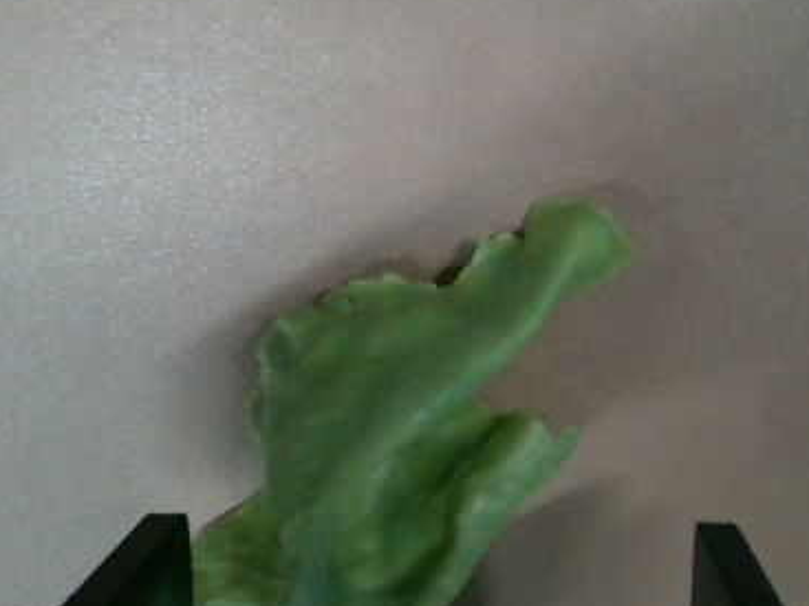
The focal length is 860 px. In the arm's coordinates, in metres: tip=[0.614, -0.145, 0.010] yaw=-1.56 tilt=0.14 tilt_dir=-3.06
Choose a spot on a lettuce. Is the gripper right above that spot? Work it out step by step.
Lettuce: pixel (391, 477)
Where the gripper would land: (446, 522)
Gap right in the image ~ -0.007 m
Gap up in the image ~ 0.026 m
Image right, in the arm's axes = (cos(yaw), sin(yaw)) = (cos(-1.56), sin(-1.56)) = (0.011, -1.000)
Image up, in the arm's axes = (-sin(yaw), cos(yaw)) = (1.000, 0.011)
Move = gap right * image right + gap up * image up = -0.007 * (0.011, -1.000) + 0.026 * (1.000, 0.011) = (0.026, 0.007) m
Target = tip + move = (0.614, -0.145) + (0.026, 0.007) = (0.640, -0.138) m
Length of the move = sqrt(0.026**2 + 0.007**2) = 0.027 m
Lined up (within 0.02 m)? 0.027 >= 0.02, so no
